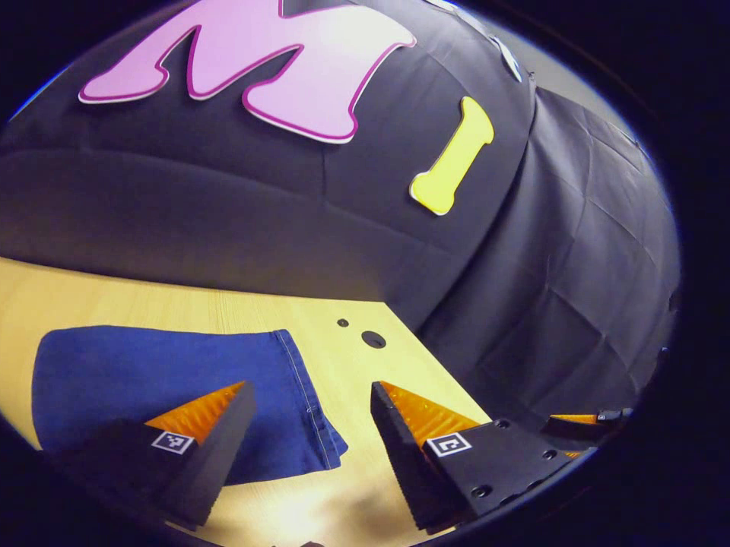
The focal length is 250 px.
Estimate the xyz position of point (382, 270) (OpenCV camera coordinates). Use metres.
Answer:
(0.038, -0.008, 0.508)

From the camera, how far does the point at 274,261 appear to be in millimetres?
372

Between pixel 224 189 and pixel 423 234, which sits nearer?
pixel 224 189

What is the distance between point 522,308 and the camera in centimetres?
56.7

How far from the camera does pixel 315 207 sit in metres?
0.33

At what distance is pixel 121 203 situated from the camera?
171mm

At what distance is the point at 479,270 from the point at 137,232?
2.503ft

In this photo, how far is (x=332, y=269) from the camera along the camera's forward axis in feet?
1.46

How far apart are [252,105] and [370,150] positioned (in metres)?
0.17

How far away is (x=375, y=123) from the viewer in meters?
0.27

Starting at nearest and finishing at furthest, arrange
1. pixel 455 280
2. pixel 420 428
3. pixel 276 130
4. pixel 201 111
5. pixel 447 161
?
pixel 420 428
pixel 201 111
pixel 276 130
pixel 447 161
pixel 455 280

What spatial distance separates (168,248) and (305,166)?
0.755ft

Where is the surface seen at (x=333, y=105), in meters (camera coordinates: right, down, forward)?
(-0.024, -0.226, 0.223)

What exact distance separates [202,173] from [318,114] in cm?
15.7

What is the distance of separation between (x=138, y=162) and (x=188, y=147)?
0.216 feet

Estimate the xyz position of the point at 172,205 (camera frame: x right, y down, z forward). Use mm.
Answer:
(-229, -99, 218)

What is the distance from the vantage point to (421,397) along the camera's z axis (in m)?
0.12

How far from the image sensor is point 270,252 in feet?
1.16

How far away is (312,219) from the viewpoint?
1.121 ft

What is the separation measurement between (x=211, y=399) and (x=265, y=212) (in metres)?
0.27

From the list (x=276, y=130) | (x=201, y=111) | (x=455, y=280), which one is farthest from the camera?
(x=455, y=280)

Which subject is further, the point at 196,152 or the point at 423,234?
the point at 423,234

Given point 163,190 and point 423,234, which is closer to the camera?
point 163,190
